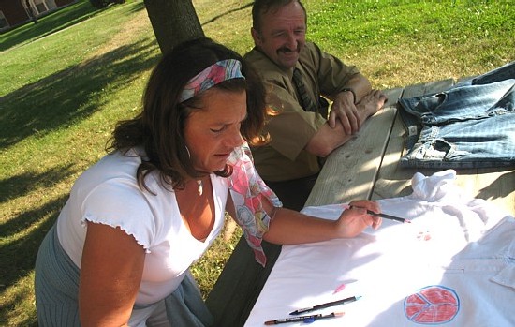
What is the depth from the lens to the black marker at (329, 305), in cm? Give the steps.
Opposite edges: (289, 314), (361, 297)
Physical size parallel to the image plane ≈ 20.7 cm
Size in pixels = √((361 - 289)² + (314 - 297)²) = 74 px
Focal length ≈ 510 px
Distance from the camera = focal length · physical size / size in pixels = 510 · 20.7 / 74 = 142.7 cm
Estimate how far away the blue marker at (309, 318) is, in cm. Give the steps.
Opposite edges: (263, 324), (344, 315)
Physical size parallel to the image plane ≈ 21.9 cm
Size in pixels = √((344 - 263)² + (324 - 315)²) = 81 px
Distance from the camera = focal length · physical size / size in pixels = 510 · 21.9 / 81 = 137.9 cm
